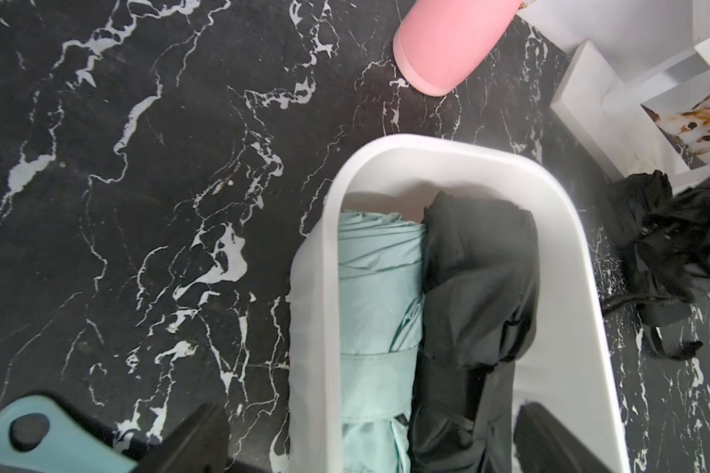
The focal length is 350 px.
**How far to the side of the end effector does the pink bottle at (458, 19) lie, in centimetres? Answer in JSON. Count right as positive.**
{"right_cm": 7.0}

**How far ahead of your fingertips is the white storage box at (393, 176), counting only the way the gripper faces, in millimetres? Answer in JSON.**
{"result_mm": 112}

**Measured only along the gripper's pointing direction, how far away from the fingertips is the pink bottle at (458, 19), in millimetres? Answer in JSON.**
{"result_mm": 266}

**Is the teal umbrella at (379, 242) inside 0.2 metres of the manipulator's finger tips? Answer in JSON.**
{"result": true}

